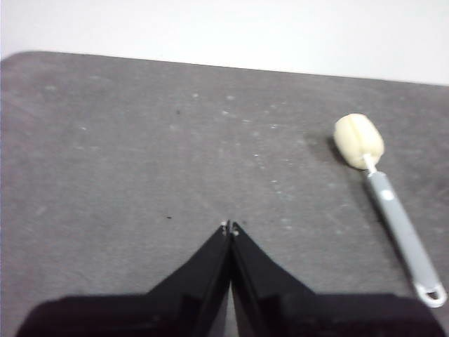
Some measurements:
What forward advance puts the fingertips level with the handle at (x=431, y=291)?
9.6 cm forward.
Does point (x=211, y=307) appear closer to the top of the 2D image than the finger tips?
No.
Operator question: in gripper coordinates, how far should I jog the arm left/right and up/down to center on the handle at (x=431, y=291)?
Move 16.5 cm right and 11.5 cm down.
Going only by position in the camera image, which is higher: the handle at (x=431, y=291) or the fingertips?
In the camera image, the fingertips appear higher than the handle at (x=431, y=291).
